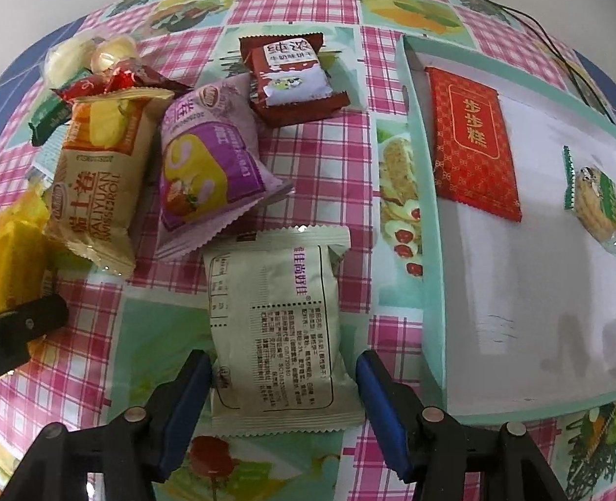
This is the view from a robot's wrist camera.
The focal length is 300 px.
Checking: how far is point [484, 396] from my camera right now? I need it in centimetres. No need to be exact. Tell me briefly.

Along the camera's viewing axis, point [484, 396] is 11 cm out.

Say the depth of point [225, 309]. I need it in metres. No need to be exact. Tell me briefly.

Point [225, 309] has a depth from the camera of 0.11 m.

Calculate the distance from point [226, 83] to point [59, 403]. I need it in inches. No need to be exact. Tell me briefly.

The distance from point [226, 83] to point [59, 403] is 8 in.

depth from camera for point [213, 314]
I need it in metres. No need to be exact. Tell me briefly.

Point [213, 314] has a depth from the camera of 0.11 m.

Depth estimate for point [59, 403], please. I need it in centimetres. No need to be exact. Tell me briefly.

Point [59, 403] lies at roughly 11 cm from the camera.

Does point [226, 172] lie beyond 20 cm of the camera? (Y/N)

N

